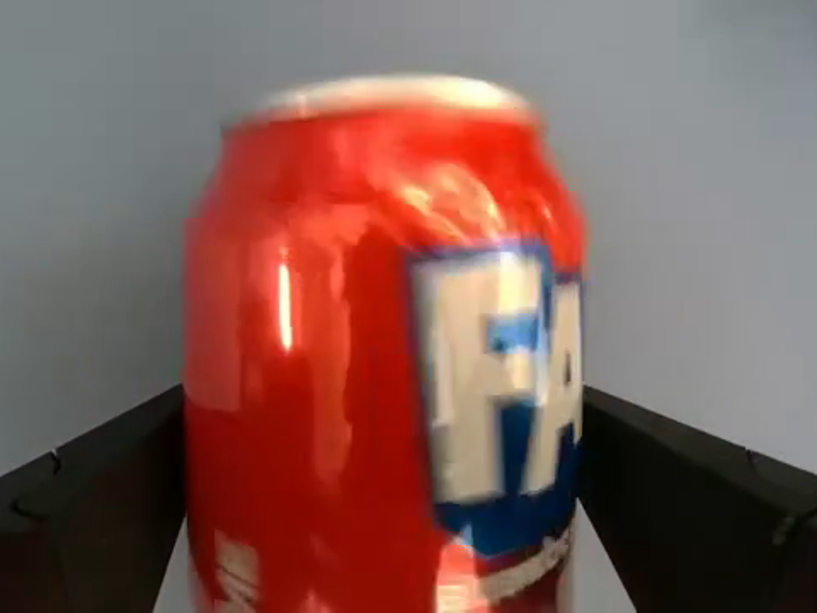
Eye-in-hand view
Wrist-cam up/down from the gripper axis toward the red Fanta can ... up
